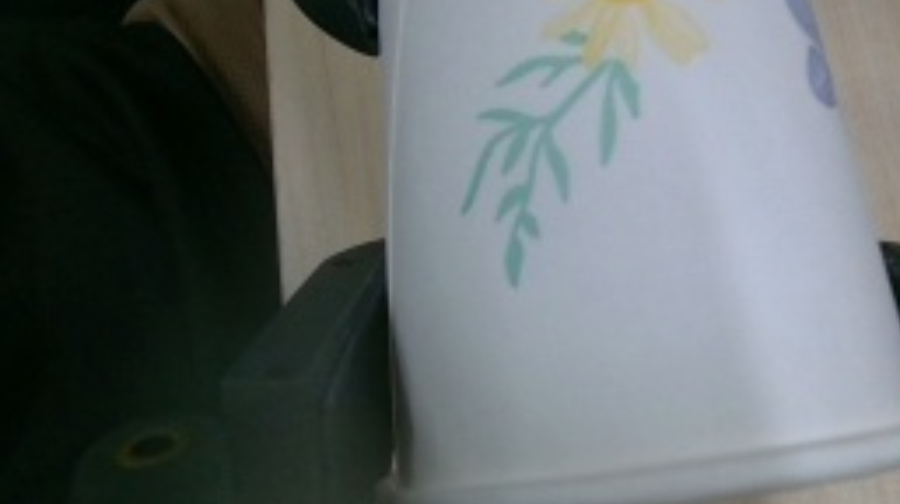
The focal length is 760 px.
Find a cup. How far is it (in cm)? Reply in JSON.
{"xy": [625, 176], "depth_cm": 5.9}
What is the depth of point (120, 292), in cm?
22.3
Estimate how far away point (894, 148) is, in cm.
16.9
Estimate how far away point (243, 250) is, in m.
0.245
